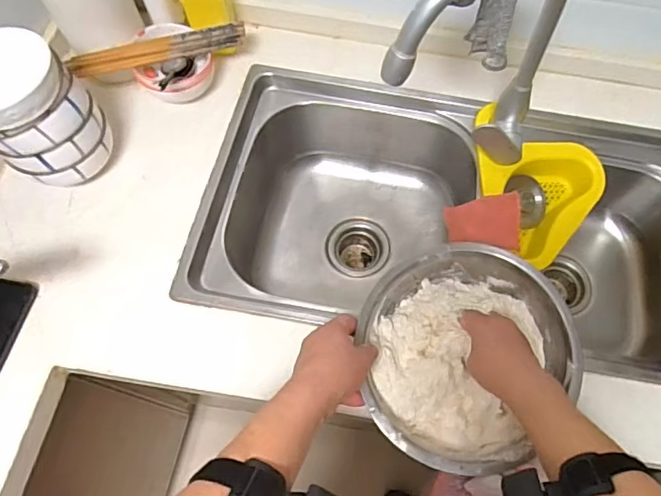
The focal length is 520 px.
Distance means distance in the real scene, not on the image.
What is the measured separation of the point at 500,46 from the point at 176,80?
0.47 meters

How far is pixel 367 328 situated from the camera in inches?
22.68

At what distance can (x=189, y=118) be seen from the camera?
80.1 cm

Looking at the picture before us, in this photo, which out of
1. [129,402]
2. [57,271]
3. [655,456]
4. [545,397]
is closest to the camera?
[545,397]

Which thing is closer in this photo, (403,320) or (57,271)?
(403,320)

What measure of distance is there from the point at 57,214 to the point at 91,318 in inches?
6.47

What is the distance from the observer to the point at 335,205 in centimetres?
95.9

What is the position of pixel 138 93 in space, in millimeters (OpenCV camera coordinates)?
(-290, -236, 821)

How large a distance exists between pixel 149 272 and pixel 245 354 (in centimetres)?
16.8

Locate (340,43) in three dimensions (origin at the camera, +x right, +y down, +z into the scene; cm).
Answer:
(1.9, -34.2, 86.0)

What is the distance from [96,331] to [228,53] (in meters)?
0.46

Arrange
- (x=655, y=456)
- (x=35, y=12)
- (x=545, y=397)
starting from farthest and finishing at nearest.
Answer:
(x=35, y=12)
(x=655, y=456)
(x=545, y=397)

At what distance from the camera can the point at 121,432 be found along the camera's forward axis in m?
1.24

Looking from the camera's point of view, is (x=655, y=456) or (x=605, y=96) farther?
(x=605, y=96)

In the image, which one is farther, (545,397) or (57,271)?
(57,271)

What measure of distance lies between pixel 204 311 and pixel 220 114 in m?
0.30

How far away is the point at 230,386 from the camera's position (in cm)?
65.8

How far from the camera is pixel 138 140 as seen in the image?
797 mm

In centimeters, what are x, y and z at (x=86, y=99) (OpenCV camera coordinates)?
(-30.2, -18.6, 67.9)

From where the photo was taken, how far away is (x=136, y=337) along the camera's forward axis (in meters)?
0.68

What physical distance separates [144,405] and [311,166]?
712mm

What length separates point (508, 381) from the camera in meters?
0.49

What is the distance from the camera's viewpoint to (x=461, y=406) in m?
0.60
